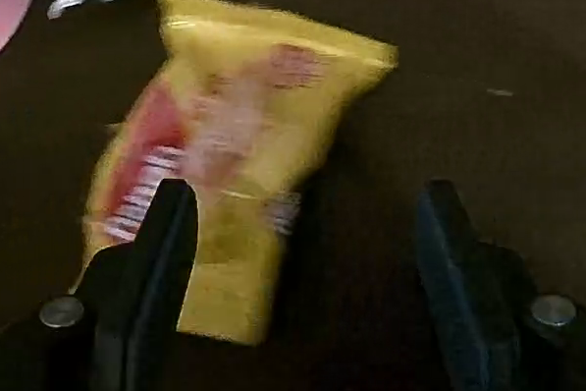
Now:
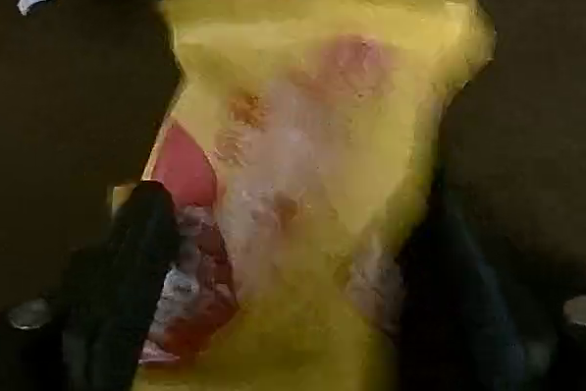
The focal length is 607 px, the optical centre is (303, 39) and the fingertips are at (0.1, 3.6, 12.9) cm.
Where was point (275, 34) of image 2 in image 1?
[235, 34]
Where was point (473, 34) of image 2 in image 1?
[381, 48]
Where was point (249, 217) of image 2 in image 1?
[207, 157]
